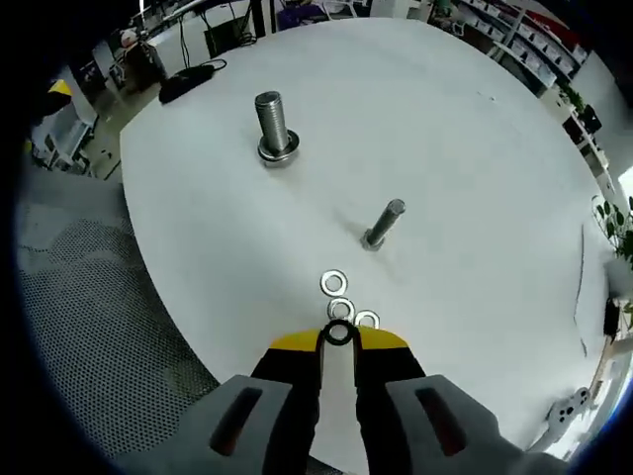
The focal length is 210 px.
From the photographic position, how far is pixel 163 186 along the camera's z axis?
0.547 feet

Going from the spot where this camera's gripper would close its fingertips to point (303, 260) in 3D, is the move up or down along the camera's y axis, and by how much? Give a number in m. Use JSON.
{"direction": "up", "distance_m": 0.038}

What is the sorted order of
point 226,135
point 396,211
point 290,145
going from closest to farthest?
point 396,211, point 290,145, point 226,135

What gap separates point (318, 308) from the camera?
140 mm

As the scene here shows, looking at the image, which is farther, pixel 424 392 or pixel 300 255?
pixel 300 255

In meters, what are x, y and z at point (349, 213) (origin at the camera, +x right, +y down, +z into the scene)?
(0.015, -0.018, 0.162)

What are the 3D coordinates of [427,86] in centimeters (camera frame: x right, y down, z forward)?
(15.0, -23.1, 23.4)

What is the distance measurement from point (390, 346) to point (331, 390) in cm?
7.9

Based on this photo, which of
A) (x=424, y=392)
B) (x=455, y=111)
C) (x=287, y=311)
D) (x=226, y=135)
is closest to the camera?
(x=424, y=392)

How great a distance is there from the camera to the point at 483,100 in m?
0.247

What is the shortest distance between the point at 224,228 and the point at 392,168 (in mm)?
155

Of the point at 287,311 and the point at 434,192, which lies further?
the point at 434,192

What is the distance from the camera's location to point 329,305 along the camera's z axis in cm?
14.1

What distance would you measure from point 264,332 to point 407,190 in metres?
0.163

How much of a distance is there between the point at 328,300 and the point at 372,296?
3.1 centimetres

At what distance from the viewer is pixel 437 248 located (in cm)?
15.6

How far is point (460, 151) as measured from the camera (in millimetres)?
192

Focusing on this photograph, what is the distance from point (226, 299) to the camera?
0.454ft

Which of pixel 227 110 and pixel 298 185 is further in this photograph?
pixel 227 110

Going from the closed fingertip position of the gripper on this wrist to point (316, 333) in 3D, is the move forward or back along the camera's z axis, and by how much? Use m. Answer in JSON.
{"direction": "back", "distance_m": 0.031}

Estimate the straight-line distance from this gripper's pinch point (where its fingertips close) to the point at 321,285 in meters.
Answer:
0.032

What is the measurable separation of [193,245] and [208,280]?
1.34 inches

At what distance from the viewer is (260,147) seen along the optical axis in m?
0.159

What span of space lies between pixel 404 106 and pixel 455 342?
259 mm

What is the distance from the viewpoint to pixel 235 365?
0.403 ft

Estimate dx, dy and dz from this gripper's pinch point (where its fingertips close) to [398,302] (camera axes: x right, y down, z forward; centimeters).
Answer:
(3.8, -0.7, 1.5)

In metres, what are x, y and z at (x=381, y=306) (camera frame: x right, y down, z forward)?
(0.037, 0.050, 0.142)
